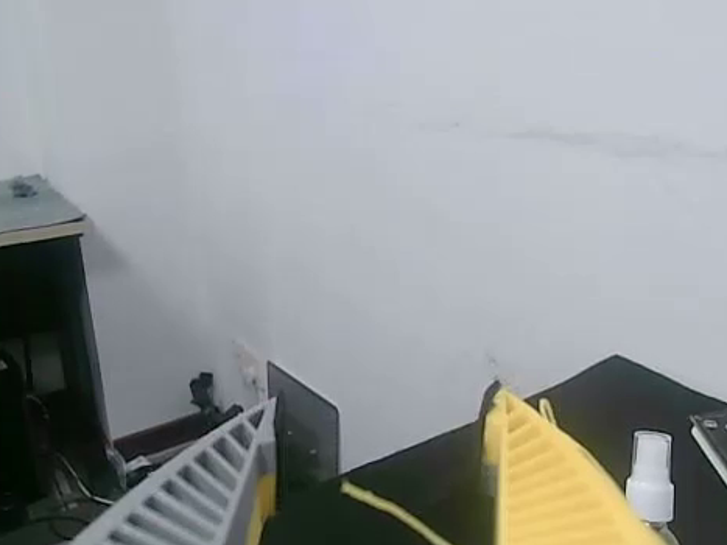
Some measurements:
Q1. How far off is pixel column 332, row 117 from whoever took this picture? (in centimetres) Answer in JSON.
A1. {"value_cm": 106.1}

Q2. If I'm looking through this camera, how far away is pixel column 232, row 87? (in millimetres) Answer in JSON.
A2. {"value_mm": 1285}

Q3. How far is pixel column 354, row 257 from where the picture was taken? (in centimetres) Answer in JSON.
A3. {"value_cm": 111.1}

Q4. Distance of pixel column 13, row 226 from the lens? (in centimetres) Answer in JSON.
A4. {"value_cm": 149.2}

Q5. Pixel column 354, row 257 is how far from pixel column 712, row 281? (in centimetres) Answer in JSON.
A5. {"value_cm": 57.0}

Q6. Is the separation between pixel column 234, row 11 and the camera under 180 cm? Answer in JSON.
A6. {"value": true}

